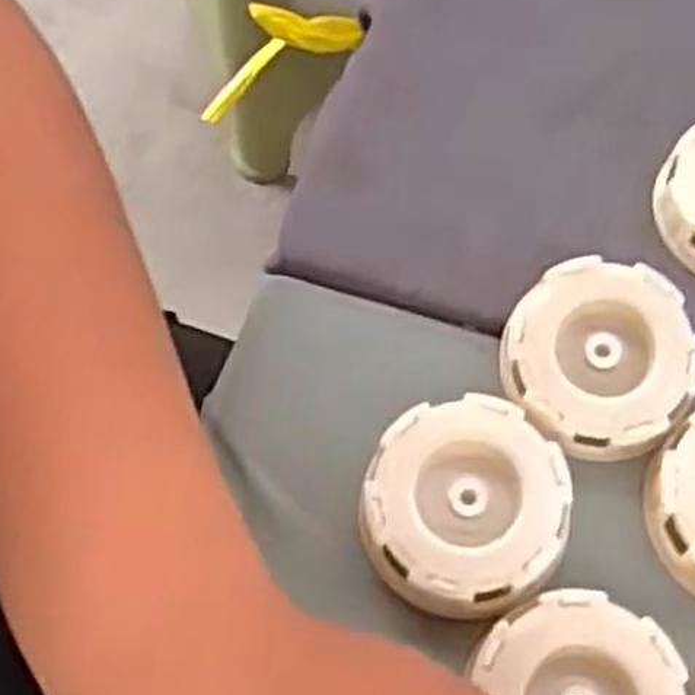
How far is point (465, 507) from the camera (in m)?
0.312
